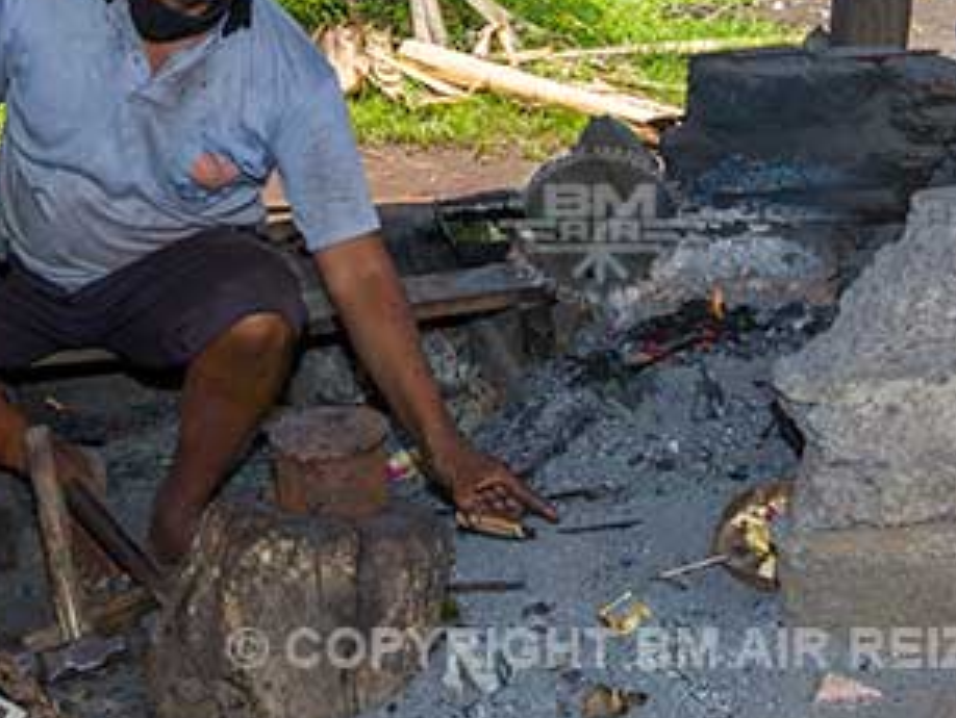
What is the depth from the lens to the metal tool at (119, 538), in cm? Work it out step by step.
Edge pixels: (64, 482), (159, 595)
Real size across the line of sight: about 26.8 cm
Apparent size = sqrt((159 - 64)^2 + (595 - 482)^2) = 148 px
Focal length: about 2080 px
Distance from the camera = focal length * real size / apparent size = 2080 * 26.8 / 148 = 376.6 cm
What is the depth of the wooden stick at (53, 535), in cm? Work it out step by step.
Edge pixels: (36, 426), (77, 639)
Real size across the line of sight: about 37.9 cm
Apparent size = sqrt((77 - 36)^2 + (639 - 426)^2) = 217 px
Distance from the camera = focal length * real size / apparent size = 2080 * 37.9 / 217 = 363.3 cm
